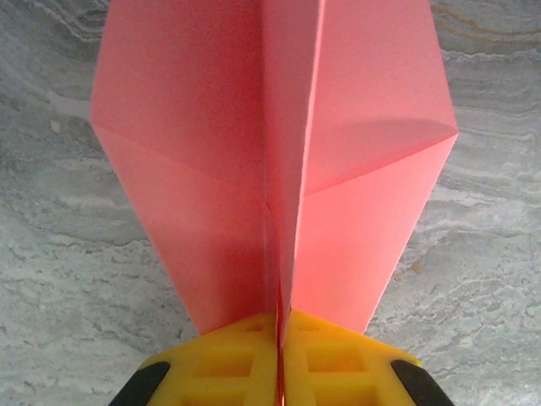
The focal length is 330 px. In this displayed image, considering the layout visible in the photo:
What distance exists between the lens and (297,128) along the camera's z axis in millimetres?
85

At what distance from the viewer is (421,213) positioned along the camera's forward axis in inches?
4.28

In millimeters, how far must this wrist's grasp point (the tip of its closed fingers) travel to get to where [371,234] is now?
39

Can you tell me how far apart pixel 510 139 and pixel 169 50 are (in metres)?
0.111

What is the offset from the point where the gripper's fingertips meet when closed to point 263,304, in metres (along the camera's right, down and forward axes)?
(-0.005, -0.005, 0.004)

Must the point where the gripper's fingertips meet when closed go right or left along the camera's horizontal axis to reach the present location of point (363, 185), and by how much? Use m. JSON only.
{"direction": "right", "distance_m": 0.024}

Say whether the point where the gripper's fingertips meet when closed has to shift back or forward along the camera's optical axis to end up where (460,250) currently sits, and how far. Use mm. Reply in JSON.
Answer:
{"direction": "forward", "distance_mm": 21}

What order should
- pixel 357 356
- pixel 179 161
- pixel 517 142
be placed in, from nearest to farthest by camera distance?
1. pixel 357 356
2. pixel 179 161
3. pixel 517 142

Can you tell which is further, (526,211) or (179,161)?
(526,211)

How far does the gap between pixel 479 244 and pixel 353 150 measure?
2.41 inches

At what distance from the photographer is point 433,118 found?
97mm

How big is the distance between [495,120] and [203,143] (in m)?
0.094

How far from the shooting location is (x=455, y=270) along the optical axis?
0.115 metres

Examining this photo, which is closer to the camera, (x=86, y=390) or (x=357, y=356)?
(x=357, y=356)

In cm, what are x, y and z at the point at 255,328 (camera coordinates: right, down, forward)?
(-0.4, 2.9, 7.8)

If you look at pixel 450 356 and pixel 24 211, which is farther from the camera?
pixel 450 356

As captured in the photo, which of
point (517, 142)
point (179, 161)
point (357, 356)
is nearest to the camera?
point (357, 356)

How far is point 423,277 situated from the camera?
0.113 meters

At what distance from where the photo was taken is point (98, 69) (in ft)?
0.274

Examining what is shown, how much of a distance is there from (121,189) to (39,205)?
22 millimetres

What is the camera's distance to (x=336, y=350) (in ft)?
0.230

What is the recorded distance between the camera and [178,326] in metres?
0.101

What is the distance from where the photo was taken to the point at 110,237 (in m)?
0.093

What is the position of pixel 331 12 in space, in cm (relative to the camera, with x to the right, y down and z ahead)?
(1.5, -5.0, 8.6)

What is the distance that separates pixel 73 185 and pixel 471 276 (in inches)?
5.14

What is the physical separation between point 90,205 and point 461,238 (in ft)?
0.386

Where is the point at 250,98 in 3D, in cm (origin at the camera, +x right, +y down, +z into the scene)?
(-0.6, -2.8, 8.7)
